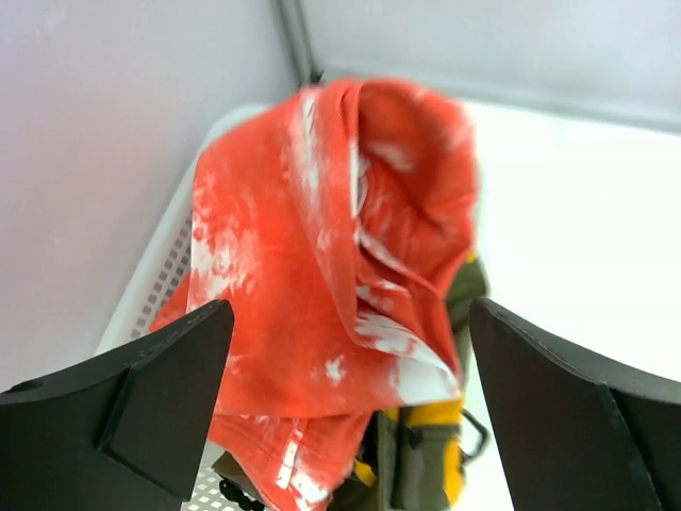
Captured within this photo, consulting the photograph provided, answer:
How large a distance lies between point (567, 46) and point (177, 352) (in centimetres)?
48.2

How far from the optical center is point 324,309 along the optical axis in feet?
0.79

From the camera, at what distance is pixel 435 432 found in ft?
0.77

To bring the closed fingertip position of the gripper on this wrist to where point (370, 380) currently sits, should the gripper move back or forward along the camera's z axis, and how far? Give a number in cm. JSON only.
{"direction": "forward", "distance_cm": 6.9}

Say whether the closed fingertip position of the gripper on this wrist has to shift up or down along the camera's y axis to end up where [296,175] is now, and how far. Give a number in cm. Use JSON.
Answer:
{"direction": "up", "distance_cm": 6.1}

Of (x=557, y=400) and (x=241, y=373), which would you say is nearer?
(x=557, y=400)

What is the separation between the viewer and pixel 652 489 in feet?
0.20

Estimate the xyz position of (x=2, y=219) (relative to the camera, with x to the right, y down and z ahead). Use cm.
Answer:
(-19.7, -2.1, 23.6)

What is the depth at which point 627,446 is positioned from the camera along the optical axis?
0.209 feet

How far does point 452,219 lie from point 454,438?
0.12 meters

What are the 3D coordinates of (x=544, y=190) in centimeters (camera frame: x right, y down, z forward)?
(21.0, -7.0, 43.7)

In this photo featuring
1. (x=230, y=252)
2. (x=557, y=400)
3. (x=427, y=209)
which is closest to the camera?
(x=557, y=400)

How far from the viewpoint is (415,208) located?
0.26m

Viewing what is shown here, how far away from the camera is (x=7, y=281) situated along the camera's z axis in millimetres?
248

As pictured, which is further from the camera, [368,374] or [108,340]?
[108,340]

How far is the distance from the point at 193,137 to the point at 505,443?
36.8 centimetres

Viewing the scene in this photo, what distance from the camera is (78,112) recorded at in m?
0.27

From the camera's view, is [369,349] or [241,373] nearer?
[369,349]

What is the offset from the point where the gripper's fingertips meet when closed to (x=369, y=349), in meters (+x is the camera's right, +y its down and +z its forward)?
(0.012, 0.030, 0.070)

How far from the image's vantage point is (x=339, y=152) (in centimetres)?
16.8

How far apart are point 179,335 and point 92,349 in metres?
0.27

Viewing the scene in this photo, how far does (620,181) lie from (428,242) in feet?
1.00

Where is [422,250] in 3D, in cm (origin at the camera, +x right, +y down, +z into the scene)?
(4.7, -0.3, 25.4)

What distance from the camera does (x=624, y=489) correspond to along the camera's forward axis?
67 mm

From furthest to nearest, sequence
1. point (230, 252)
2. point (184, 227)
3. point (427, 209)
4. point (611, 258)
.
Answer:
point (611, 258), point (184, 227), point (230, 252), point (427, 209)

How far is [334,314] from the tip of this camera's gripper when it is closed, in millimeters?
88

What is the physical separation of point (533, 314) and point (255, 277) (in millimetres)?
265
